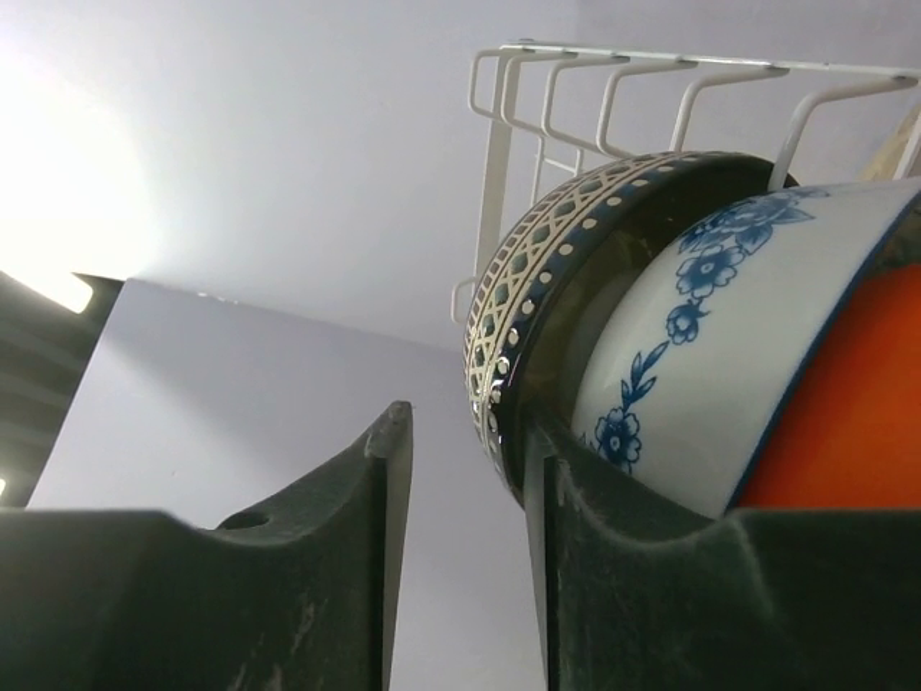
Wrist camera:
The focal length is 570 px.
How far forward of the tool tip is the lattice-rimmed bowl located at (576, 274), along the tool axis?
0.8 cm.
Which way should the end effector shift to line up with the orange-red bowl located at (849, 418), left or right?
Right.
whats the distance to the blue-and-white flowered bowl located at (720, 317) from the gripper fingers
7.3 cm.
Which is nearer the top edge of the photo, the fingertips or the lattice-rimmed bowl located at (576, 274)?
The lattice-rimmed bowl located at (576, 274).
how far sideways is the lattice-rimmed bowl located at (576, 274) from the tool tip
2.4 cm right.
